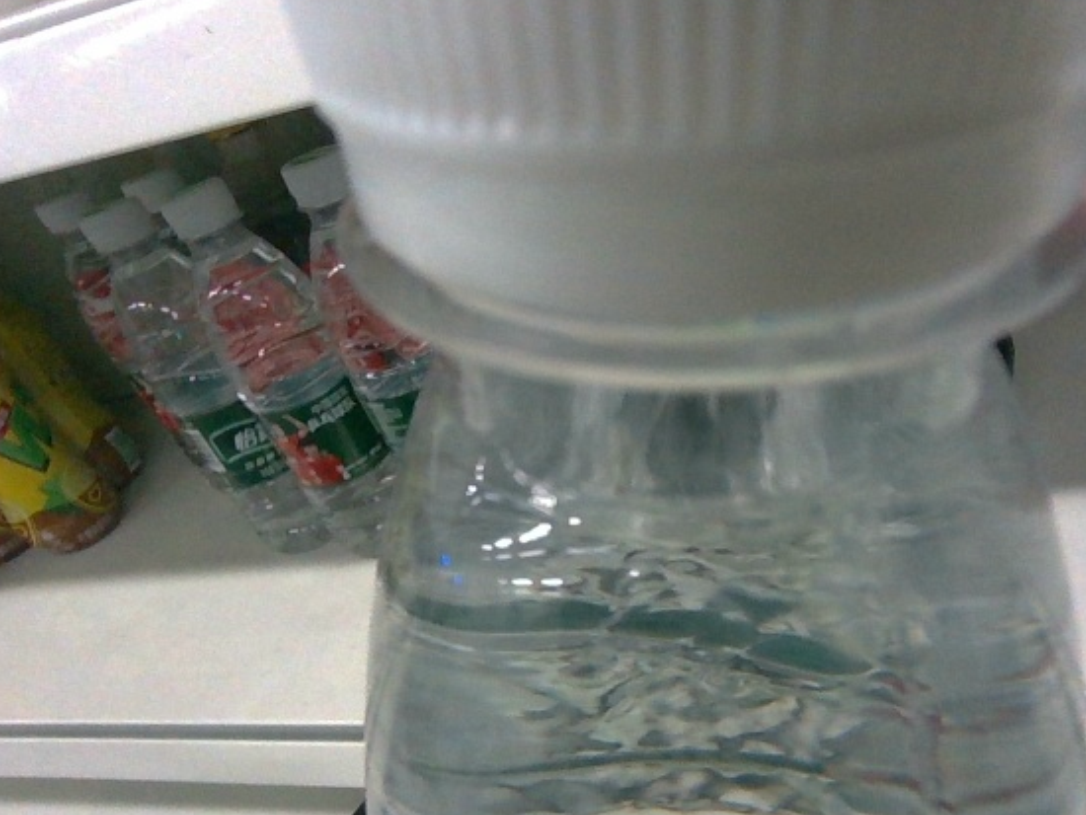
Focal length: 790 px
**depth of the white cap located at 204,210
a: 36.2 centimeters
b: 25.6 centimeters**
a: 36.2 centimeters

